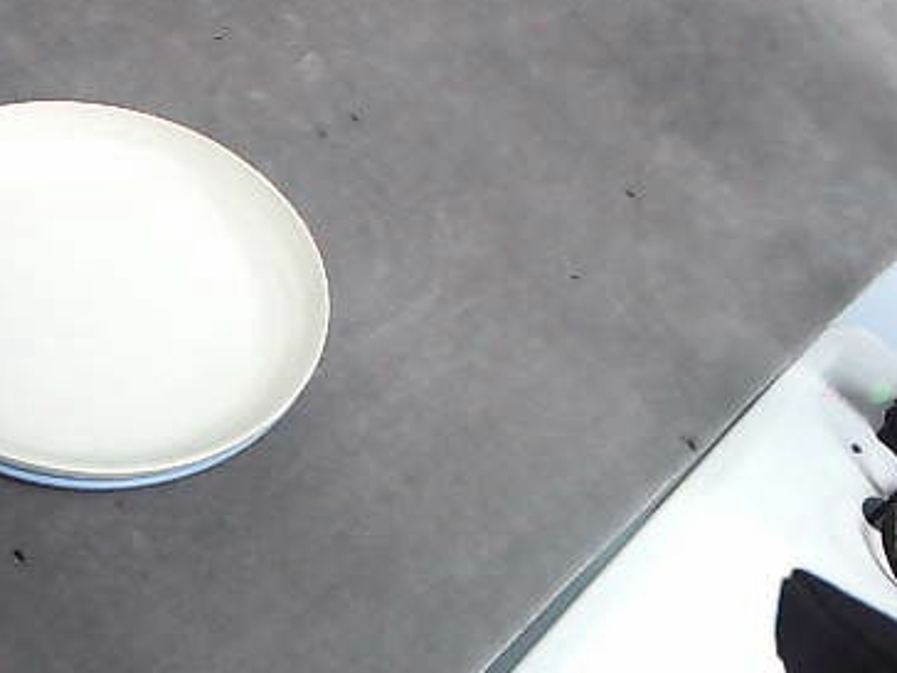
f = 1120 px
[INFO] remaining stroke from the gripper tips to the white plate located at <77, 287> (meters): 0.372
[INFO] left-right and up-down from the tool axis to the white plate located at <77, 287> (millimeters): 131 to the left / 82 down
